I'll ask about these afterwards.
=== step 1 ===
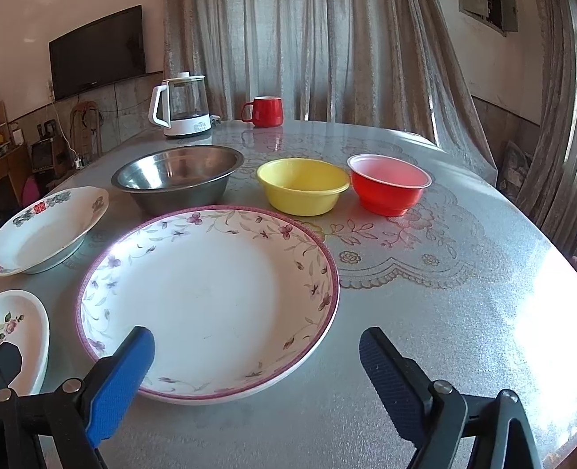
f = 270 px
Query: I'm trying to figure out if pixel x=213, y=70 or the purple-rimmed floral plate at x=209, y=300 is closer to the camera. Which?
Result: purple-rimmed floral plate at x=209, y=300
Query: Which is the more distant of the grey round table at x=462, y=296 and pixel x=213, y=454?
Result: grey round table at x=462, y=296
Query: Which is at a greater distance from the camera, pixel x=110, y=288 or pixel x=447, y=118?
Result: pixel x=447, y=118
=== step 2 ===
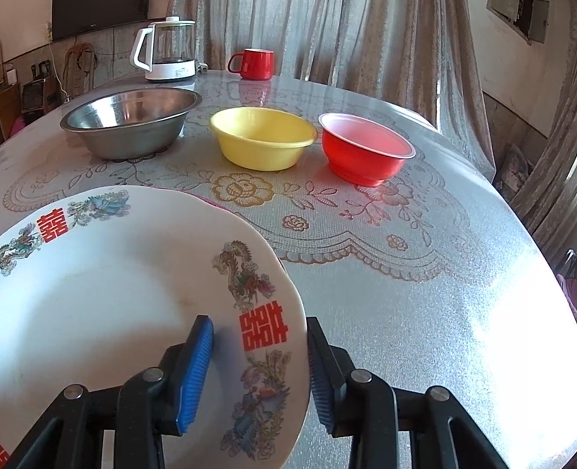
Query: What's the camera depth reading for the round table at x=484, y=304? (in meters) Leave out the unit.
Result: 0.201
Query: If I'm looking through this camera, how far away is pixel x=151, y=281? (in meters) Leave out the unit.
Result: 0.145
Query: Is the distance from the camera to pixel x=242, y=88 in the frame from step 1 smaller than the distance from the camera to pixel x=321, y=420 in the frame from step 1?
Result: no
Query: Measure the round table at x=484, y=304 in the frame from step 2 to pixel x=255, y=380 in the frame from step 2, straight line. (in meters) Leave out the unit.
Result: 0.222
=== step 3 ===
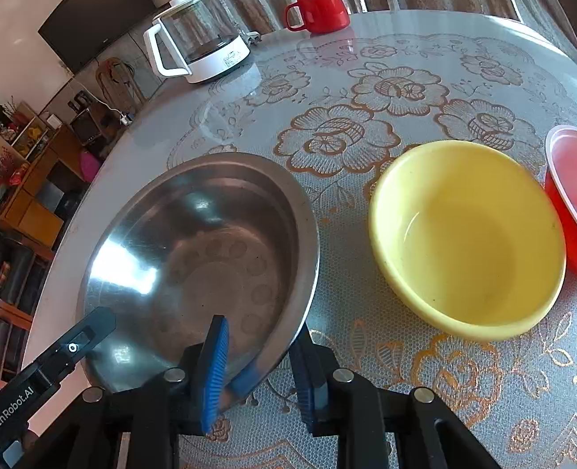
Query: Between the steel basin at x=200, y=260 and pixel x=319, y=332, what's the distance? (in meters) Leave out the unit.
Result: 0.099
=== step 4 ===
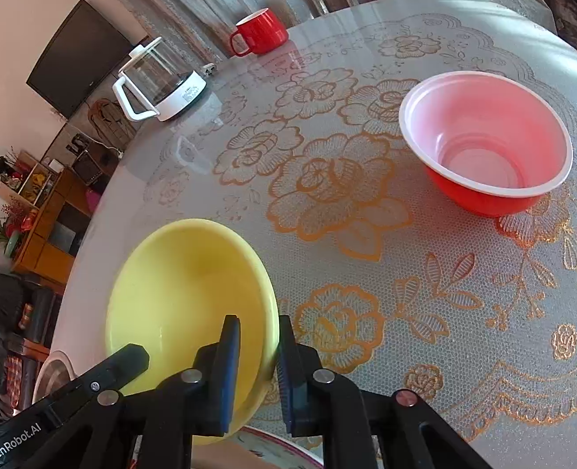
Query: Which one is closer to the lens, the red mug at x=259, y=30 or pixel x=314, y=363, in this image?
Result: pixel x=314, y=363
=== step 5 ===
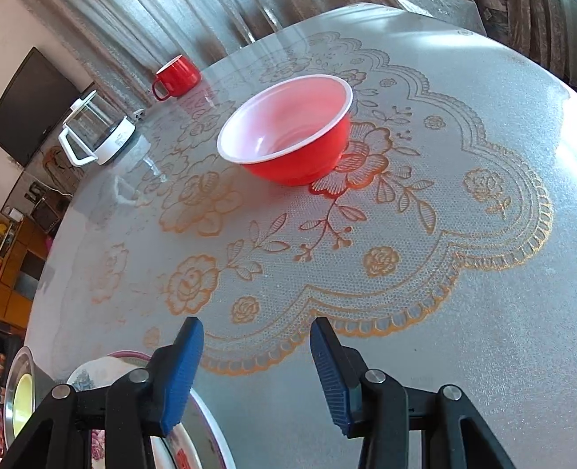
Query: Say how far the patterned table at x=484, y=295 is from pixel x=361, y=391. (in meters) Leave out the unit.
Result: 0.102
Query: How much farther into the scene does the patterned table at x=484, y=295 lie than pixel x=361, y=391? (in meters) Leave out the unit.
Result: 0.050
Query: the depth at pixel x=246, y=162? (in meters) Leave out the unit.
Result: 0.180
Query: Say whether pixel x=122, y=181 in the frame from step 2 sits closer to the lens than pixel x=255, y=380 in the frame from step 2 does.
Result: no
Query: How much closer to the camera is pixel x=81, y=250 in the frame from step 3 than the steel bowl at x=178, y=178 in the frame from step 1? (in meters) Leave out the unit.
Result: 0.081
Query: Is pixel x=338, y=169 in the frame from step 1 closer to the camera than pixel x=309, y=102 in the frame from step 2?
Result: yes
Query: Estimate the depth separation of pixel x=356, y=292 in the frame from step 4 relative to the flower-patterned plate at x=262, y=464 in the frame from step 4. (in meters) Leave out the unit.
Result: 0.071
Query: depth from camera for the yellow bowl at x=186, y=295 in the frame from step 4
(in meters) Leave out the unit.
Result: 0.157
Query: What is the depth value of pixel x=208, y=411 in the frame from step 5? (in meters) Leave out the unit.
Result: 0.122
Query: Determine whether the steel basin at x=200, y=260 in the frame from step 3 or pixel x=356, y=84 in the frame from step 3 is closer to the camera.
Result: steel basin at x=200, y=260 in the frame from step 3
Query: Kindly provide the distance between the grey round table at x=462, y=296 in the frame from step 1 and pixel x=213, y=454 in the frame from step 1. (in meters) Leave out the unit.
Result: 0.248
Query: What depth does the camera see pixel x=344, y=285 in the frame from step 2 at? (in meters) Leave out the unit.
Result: 0.186
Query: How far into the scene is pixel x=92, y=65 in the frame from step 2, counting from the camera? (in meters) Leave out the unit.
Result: 1.443
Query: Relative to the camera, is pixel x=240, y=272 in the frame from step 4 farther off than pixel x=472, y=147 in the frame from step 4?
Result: no
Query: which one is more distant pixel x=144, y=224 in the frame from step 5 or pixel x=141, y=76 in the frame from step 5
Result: pixel x=141, y=76 in the frame from step 5
